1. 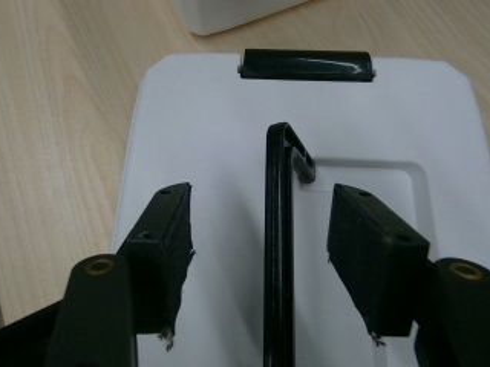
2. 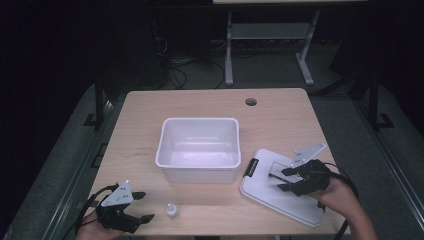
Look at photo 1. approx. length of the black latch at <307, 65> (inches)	2.8
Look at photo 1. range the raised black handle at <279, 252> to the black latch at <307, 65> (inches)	5.0
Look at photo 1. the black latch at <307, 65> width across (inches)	0.7
